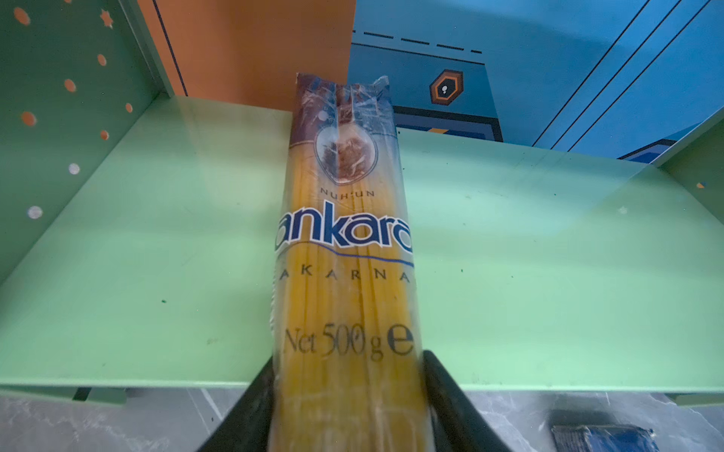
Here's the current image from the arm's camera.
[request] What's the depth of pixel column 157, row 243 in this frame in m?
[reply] Estimated at 0.138 m.
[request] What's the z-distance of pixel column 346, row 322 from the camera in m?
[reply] About 0.088 m.
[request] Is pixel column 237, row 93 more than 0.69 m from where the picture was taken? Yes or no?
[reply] No.
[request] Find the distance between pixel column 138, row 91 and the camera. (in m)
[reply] Looks like 0.189 m.
